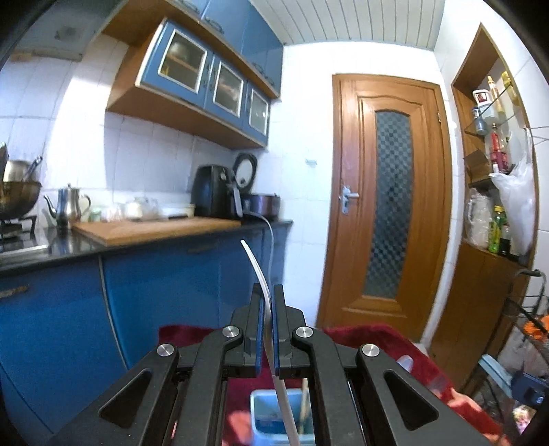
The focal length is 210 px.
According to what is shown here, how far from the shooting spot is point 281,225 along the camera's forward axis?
1354mm

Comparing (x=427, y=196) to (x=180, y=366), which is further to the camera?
(x=427, y=196)

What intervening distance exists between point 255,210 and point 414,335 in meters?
1.46

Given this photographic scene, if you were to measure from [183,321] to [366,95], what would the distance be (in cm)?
168.2

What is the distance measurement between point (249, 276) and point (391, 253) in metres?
0.92

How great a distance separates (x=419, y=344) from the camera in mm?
1111

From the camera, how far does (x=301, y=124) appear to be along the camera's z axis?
137.7 cm

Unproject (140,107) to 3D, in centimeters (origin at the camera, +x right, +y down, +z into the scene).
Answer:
(-57.7, -56.8, 68.9)

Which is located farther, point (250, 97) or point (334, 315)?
point (334, 315)

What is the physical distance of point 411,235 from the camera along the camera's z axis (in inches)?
45.29

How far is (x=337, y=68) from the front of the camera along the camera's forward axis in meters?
1.20

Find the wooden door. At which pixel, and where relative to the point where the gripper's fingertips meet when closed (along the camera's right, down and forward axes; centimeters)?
[388, 209], offset (75.7, -19.4, 106.9)

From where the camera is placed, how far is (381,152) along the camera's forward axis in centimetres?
117.0

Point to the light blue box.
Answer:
(266, 417)

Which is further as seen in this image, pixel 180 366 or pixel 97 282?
pixel 97 282

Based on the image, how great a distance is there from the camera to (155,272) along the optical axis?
1.720ft

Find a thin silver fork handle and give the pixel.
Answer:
(256, 266)

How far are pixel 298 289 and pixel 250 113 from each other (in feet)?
4.17

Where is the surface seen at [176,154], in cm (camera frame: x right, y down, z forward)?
(-54.7, -47.1, 109.7)

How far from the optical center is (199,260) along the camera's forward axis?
699 millimetres
